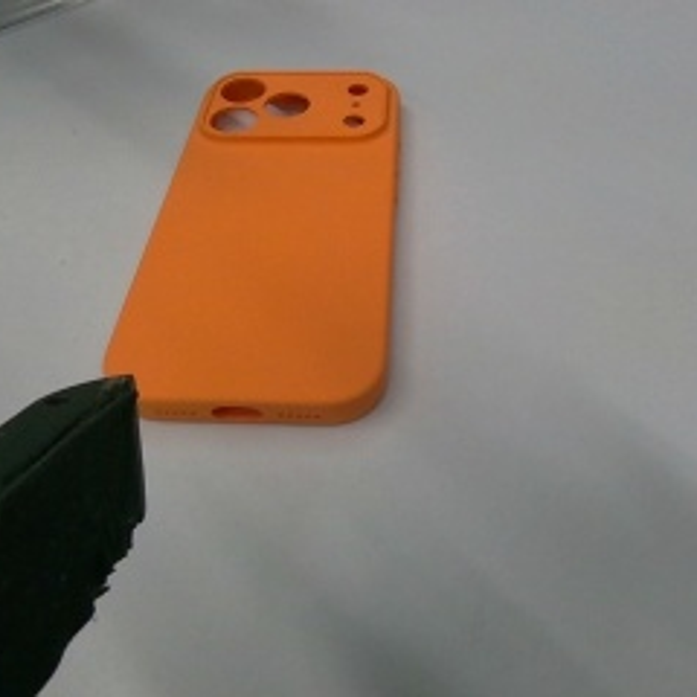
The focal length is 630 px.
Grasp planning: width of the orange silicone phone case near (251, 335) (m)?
0.073 meters.
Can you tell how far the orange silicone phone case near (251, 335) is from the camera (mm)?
168 millimeters.
